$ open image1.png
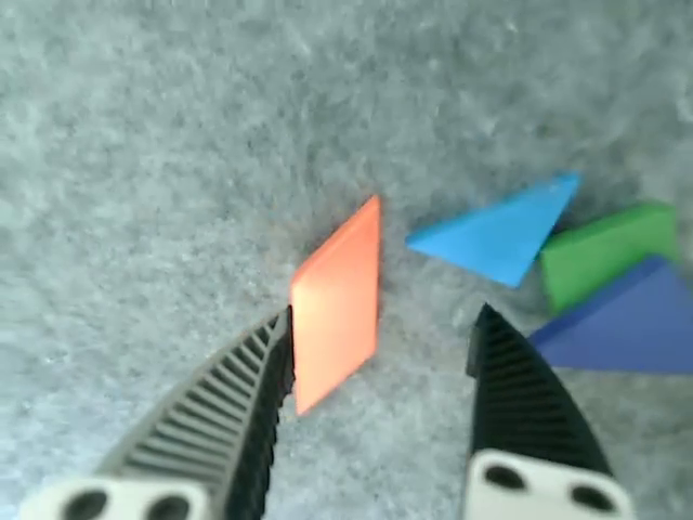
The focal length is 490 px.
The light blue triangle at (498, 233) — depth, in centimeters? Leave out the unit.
13.1
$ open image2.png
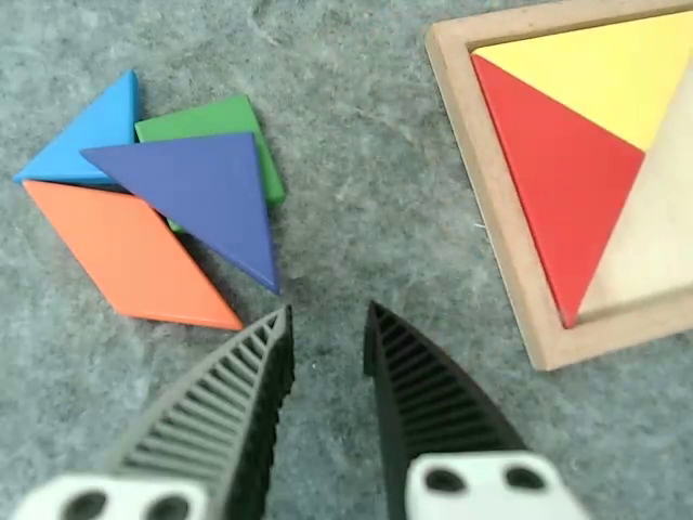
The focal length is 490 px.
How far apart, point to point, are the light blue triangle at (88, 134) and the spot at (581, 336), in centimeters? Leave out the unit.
15.2
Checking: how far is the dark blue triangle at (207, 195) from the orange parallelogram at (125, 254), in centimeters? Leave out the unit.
2.8
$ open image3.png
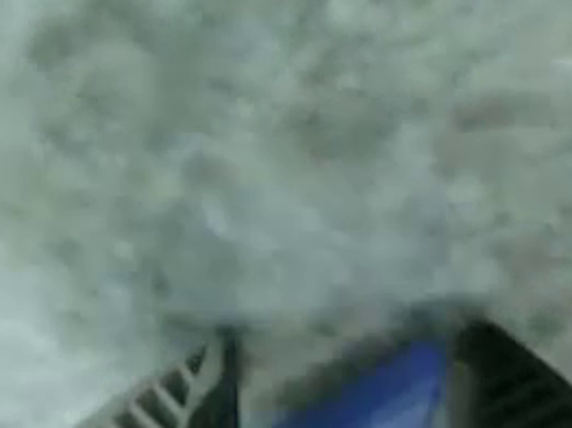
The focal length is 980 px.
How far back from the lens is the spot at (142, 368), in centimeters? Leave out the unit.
12.1
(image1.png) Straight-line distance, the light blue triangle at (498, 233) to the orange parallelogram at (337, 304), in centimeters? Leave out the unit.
4.8
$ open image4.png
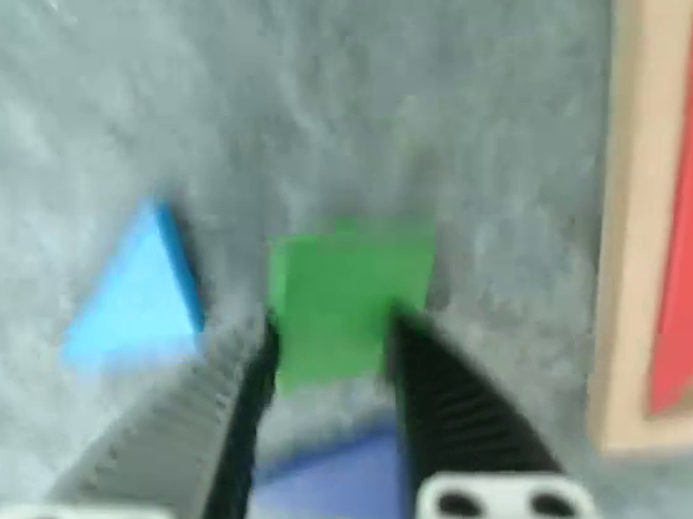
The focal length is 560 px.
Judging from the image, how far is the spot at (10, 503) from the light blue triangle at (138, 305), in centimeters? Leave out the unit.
7.9
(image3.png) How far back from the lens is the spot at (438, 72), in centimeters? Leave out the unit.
9.9
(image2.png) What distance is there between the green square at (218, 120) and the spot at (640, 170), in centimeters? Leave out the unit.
13.3
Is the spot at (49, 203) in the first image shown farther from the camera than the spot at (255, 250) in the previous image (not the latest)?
yes
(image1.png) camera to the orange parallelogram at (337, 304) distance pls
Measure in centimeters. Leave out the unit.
13.6
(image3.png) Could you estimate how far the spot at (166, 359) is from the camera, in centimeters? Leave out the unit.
12.0
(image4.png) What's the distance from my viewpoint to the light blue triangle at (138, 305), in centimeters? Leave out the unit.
11.8
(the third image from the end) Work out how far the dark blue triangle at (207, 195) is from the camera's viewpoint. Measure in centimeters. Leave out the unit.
13.2
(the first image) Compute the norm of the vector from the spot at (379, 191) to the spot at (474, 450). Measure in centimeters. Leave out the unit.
7.5
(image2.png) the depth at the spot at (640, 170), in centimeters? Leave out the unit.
15.8
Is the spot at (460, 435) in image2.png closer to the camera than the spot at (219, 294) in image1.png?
yes
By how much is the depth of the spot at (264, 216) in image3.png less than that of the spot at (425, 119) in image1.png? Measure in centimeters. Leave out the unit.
2.1
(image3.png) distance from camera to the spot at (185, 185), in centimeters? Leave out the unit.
10.6
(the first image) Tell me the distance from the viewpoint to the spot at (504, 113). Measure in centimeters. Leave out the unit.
12.9
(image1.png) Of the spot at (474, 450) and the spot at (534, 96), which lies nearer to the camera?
spot at (474, 450)
